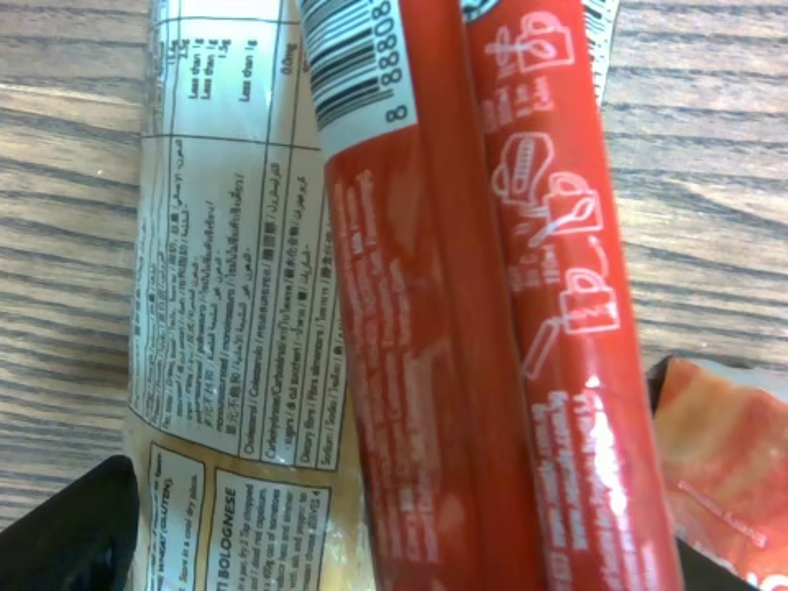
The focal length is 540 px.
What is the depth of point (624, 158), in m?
0.116
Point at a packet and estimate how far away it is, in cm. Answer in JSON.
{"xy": [606, 522], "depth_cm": 5.1}
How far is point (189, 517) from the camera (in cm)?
8.9
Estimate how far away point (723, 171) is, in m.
0.118
